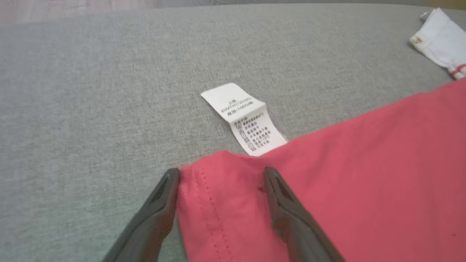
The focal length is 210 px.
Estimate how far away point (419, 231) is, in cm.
10.5
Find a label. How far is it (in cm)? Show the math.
Location: (240, 109)
Opposite edges: (231, 128), (263, 102)
Apparent span = √((263 − 231)² + (128 − 102)²) = 41 px
True span ≈ 2.8 cm
Depth = focal length × true span / apparent span = 210 × 2.8 / 41 = 14.3 cm
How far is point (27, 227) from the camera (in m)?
0.097
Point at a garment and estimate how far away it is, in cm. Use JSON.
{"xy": [390, 174], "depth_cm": 12.4}
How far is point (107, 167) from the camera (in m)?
0.114
